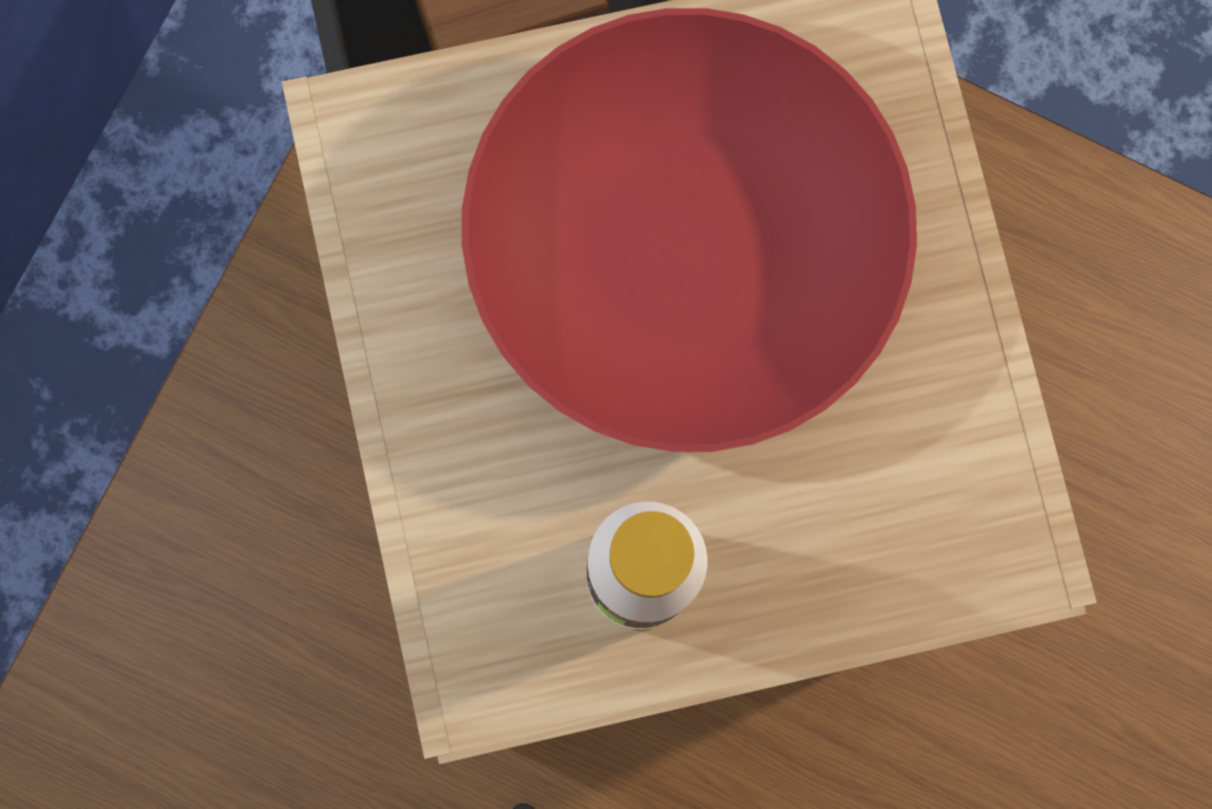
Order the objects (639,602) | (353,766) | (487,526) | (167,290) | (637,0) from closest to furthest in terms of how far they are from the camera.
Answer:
(639,602), (487,526), (637,0), (353,766), (167,290)

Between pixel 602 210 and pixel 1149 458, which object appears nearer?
pixel 602 210

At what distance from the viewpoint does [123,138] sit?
196.8 centimetres

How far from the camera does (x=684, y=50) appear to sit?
0.81 meters

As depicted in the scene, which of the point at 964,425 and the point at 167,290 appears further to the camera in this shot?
the point at 167,290

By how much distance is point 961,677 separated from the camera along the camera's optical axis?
1.29 m

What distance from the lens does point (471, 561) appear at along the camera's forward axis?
797 mm

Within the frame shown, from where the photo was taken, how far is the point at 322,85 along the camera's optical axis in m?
0.83

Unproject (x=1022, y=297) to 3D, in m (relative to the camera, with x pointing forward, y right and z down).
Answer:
(1.333, 0.291, -0.074)

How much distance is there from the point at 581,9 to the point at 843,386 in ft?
0.76

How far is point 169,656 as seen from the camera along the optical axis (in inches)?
50.57

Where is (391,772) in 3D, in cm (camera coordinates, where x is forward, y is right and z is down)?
(127.5, -14.3, 24.6)

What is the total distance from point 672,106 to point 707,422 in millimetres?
140

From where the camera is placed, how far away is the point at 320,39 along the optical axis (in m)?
0.86

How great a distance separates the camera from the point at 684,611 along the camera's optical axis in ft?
2.61

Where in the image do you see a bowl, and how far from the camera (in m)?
(688, 229), 0.816 m

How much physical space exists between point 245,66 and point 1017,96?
2.638 ft

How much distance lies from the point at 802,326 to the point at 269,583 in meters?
0.60
